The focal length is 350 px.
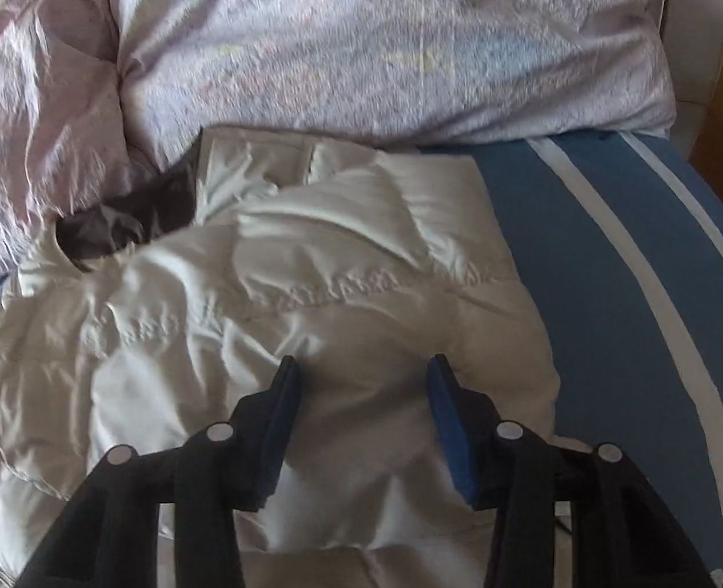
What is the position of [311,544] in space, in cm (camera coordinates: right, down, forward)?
(-1.8, 8.7, 9.8)

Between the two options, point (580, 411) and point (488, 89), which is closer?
point (580, 411)

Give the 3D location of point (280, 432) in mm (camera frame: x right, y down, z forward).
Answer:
(-22, 37, 87)

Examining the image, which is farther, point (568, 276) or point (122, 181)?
point (122, 181)

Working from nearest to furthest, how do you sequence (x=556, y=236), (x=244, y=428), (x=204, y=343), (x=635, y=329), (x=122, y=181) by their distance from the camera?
(x=244, y=428) < (x=204, y=343) < (x=635, y=329) < (x=556, y=236) < (x=122, y=181)

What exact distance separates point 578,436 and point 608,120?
0.30m

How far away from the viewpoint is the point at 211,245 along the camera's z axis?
16.6 cm

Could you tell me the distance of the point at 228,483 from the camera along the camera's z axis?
63 mm

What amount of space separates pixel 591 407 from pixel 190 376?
193 mm

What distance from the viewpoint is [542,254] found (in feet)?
0.68

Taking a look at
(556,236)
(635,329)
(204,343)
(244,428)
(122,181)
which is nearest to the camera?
(244,428)

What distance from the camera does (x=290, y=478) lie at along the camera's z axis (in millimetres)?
108

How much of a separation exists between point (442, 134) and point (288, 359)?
8.91 inches

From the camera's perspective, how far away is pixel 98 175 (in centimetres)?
24.0

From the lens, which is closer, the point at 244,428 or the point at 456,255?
the point at 244,428

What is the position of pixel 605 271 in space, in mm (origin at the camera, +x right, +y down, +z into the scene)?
(161, -13, 190)

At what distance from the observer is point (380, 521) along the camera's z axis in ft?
0.33

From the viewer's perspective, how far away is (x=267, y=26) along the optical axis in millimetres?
196

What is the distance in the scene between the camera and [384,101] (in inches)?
8.97

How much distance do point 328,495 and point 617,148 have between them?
37.5cm

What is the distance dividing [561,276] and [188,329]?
0.690ft

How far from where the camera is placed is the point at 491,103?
9.09 inches

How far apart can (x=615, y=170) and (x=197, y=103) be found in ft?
1.20
